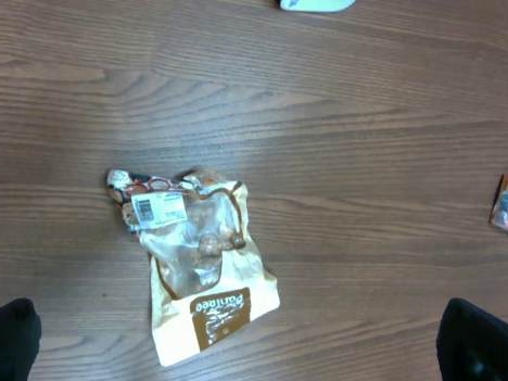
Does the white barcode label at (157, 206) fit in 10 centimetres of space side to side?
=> Yes
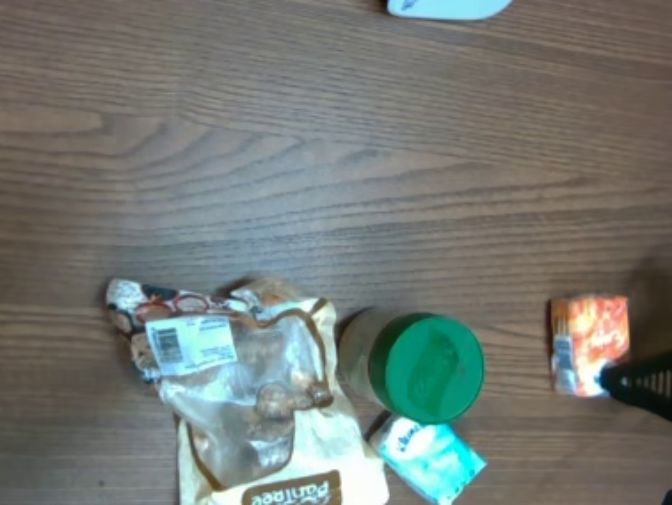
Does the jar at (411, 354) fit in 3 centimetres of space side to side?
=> No
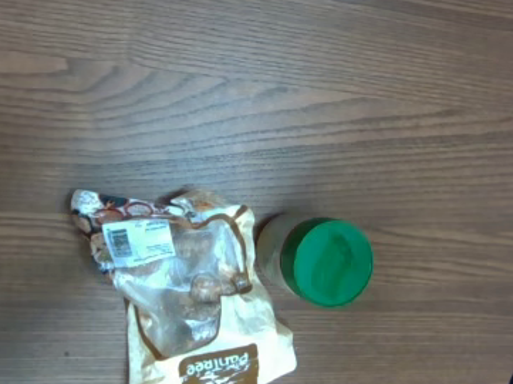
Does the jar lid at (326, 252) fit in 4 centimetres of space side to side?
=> No
